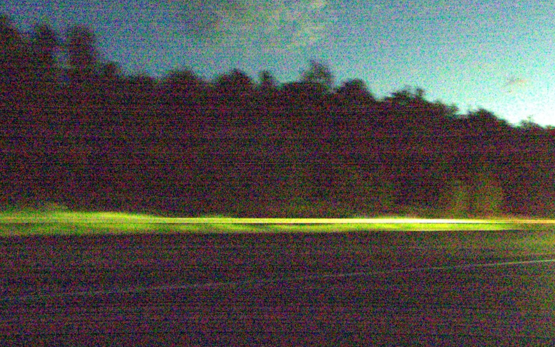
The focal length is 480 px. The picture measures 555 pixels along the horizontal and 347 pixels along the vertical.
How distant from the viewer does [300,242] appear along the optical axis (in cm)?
1181

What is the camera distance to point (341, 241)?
12.6 m

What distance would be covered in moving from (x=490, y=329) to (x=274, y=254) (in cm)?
585

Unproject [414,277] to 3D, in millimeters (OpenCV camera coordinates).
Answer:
(2896, 2145, 10291)

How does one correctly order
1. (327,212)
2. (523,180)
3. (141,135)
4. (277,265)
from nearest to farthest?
(277,265) → (327,212) → (141,135) → (523,180)

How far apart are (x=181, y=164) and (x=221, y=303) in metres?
43.1

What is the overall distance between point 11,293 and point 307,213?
34.8m

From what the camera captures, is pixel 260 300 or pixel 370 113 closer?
pixel 260 300

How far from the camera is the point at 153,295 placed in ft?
24.6

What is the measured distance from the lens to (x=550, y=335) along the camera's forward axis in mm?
5984

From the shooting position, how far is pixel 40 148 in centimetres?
4057

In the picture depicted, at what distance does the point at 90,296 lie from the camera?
7178 mm

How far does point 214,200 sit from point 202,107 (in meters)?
22.2

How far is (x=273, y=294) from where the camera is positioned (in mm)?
7989

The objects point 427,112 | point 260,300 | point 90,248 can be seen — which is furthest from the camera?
point 427,112

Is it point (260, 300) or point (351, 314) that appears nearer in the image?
point (351, 314)

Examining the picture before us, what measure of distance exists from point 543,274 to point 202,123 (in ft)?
148

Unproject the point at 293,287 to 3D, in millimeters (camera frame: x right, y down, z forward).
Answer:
(291, 2014, 8666)

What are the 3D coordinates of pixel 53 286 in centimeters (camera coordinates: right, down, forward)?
(-390, 189, 789)

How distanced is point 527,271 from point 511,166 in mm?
76605

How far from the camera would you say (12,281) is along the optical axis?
26.0ft

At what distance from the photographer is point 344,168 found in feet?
187

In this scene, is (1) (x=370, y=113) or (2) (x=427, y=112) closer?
(1) (x=370, y=113)
